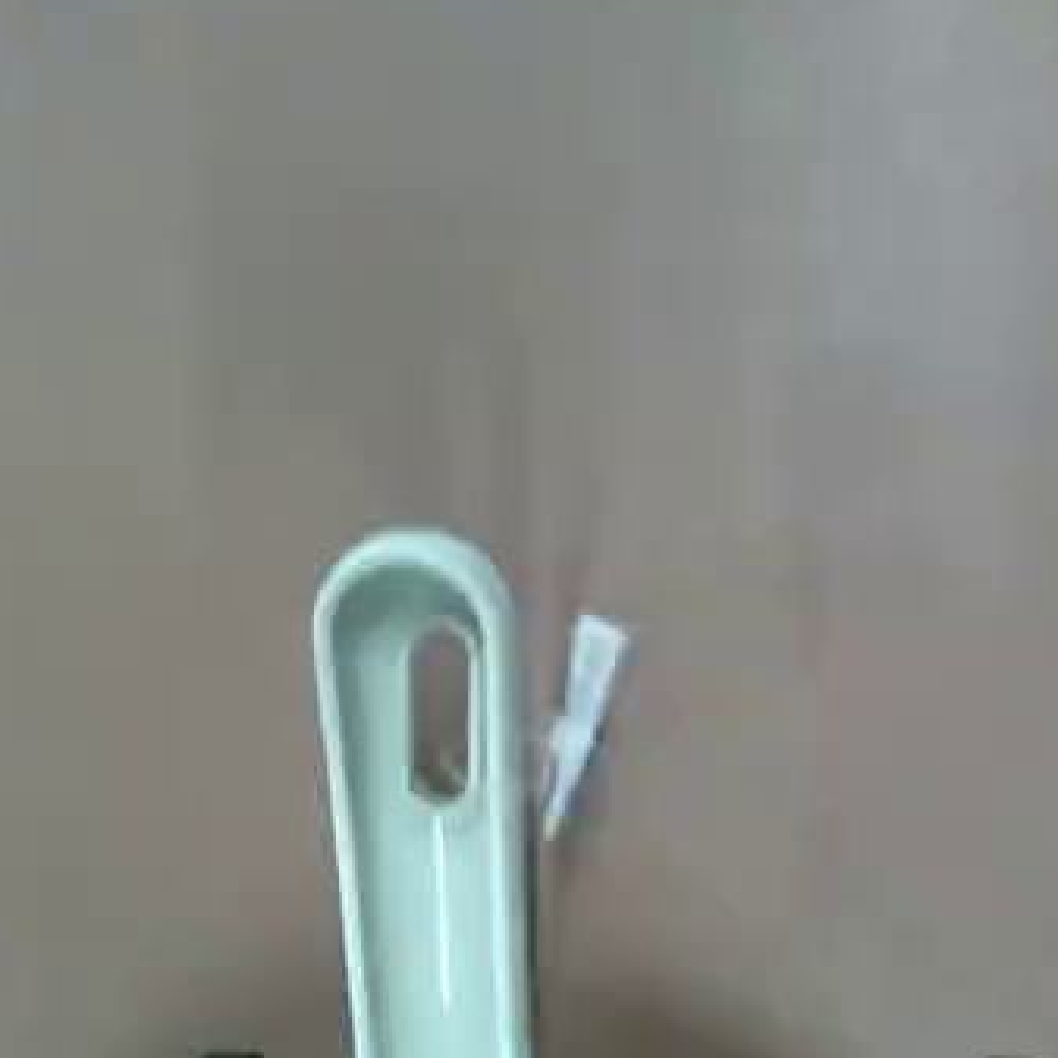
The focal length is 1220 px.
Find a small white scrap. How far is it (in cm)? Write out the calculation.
Pixel: (582, 711)
Endpoints: (554, 838), (606, 618)
Size in pixels = sqrt((606 - 554)^2 + (838 - 618)^2) = 226 px
True size ≈ 5.2 cm
Distance from the camera = focal length * true size / size in pixels = 1220 * 5.2 / 226 = 28.1 cm
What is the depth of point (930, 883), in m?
0.28
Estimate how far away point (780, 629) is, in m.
0.28
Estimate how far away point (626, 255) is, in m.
0.28
